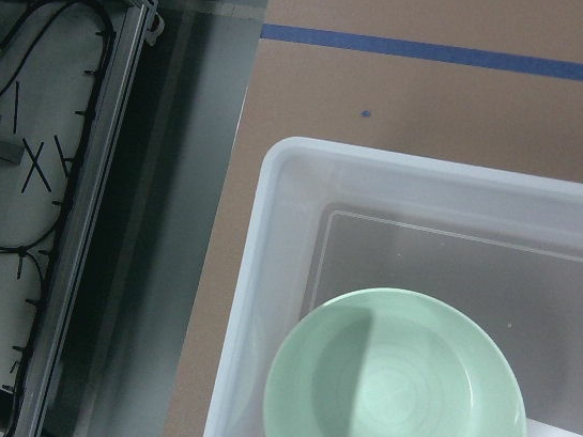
Input: Depth estimate for the point at column 139, row 219, please. I need it in mm. Just the number.
Output: 1247
Input: am i right that the point at column 469, row 53 is further from camera than the point at column 61, row 231
Return a boolean.
Output: false
Input: Depth of the point at column 50, row 262 from the viewer? I need it in mm. Just the number.
Output: 1149
Input: Nearer to camera: the point at column 189, row 14, or the point at column 211, row 373?
Output: point at column 211, row 373
